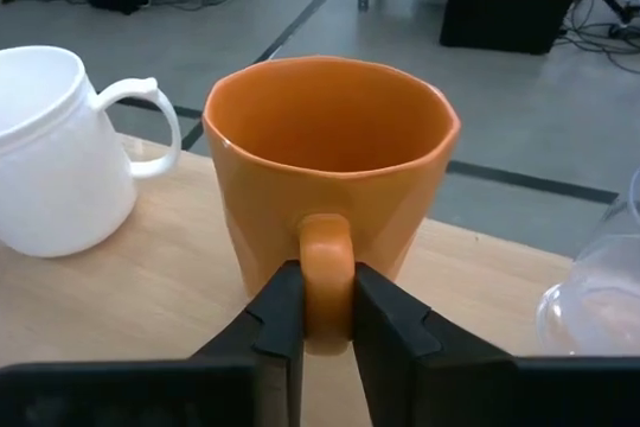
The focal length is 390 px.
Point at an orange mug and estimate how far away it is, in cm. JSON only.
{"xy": [332, 129], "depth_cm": 16.8}
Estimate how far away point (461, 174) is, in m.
1.50
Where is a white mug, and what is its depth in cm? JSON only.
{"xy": [24, 158], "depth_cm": 16.9}
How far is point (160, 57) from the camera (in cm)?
240.8
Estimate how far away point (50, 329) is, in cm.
19.4
